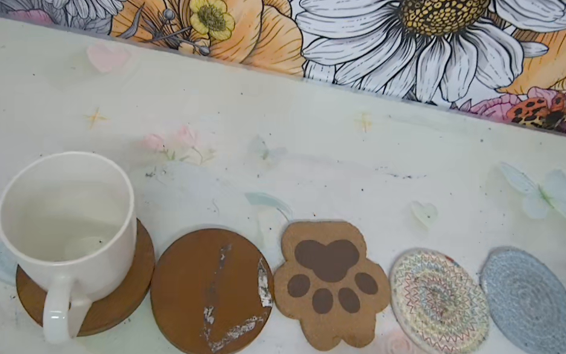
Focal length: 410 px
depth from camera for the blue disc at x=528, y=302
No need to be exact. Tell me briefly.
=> Looks like 0.43 meters.
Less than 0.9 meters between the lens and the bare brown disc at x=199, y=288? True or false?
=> True
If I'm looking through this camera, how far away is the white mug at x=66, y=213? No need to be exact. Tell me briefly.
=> The camera is 0.32 meters from the white mug at x=66, y=213.
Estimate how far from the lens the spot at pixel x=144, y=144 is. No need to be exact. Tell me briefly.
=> The spot at pixel x=144, y=144 sits about 0.44 meters away.
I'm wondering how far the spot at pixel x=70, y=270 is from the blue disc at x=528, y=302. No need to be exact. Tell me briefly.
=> That's roughly 0.44 meters.
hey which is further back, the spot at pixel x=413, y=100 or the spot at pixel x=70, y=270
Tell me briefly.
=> That would be the spot at pixel x=413, y=100.
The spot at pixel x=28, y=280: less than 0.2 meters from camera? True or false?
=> False
